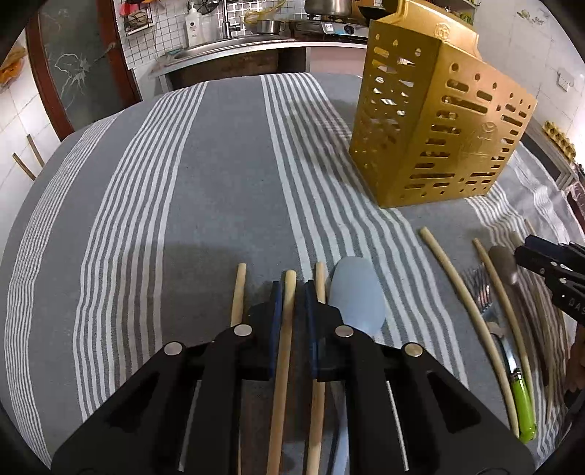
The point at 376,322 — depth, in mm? around 110 mm
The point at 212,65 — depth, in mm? around 642 mm
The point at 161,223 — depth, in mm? around 150 mm
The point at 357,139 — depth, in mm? around 178 mm
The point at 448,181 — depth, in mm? around 147 mm
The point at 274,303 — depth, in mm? around 96 mm
